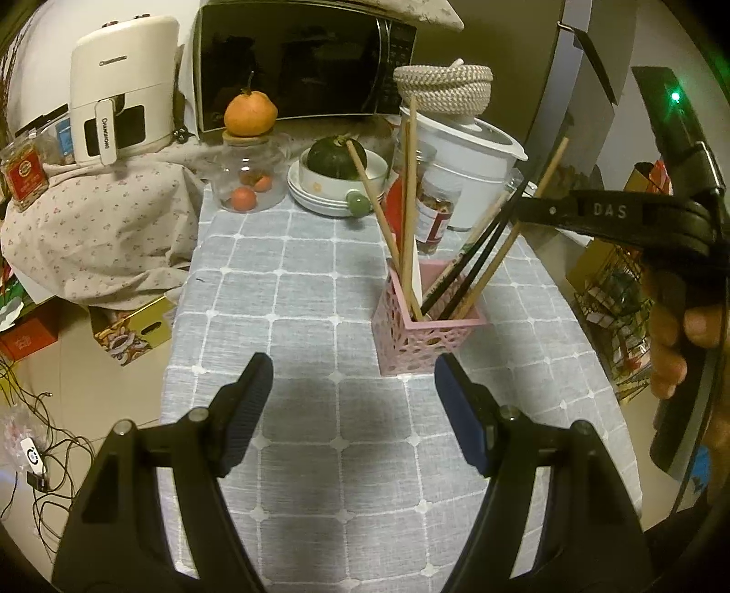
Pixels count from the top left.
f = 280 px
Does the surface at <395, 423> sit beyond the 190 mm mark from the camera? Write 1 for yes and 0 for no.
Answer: 1
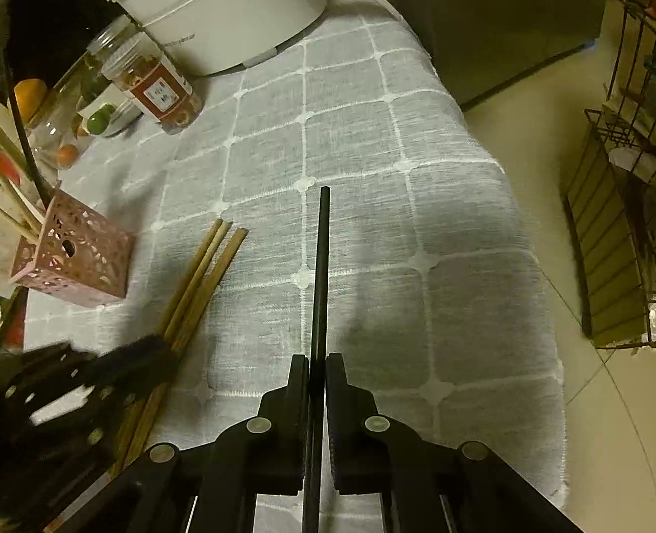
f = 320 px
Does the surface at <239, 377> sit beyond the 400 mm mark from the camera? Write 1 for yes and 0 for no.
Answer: 0
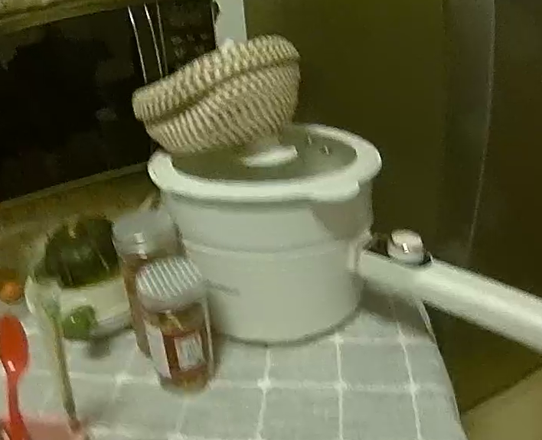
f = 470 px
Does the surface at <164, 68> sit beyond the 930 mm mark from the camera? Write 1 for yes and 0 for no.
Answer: 0
